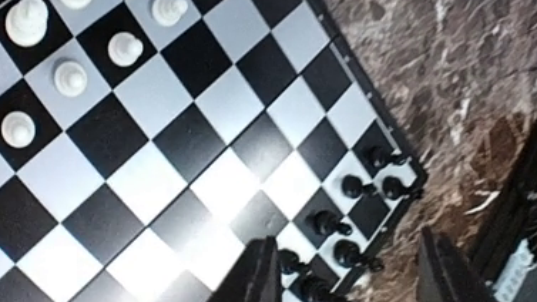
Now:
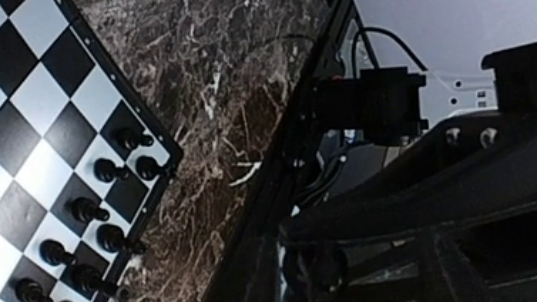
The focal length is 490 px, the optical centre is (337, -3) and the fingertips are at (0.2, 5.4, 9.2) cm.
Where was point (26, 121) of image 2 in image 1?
[280, 132]
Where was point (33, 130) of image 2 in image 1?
[286, 141]
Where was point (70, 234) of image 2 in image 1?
[307, 246]
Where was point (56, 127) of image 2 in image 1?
[309, 140]
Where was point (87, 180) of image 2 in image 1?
[333, 194]
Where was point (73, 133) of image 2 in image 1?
[325, 147]
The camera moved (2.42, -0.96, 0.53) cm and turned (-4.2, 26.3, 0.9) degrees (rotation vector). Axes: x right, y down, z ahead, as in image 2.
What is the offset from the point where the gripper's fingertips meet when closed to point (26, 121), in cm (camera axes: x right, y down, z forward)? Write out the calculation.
Match in image 1: (280, 132)
Lens distortion: too large to triangulate
Depth by eye: about 23.3 cm
Right of the camera: about -17.7 cm
Down from the camera: about 7.0 cm
From the fingertips = (right, down, depth) - fingertips = (-17.7, 7.0, 23.3) - (0.2, 5.4, 9.2) = (-17.9, 1.6, 14.1) cm
Between the fingers? no
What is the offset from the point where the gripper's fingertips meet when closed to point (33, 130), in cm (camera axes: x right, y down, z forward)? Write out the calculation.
Match in image 1: (286, 141)
Lens distortion: too large to triangulate
Depth by eye: about 23.7 cm
Right of the camera: about -17.5 cm
Down from the camera: about 7.6 cm
From the fingertips = (right, down, depth) - fingertips = (-17.5, 7.6, 23.7) - (0.2, 5.4, 9.2) = (-17.7, 2.2, 14.5) cm
Between the fingers? no
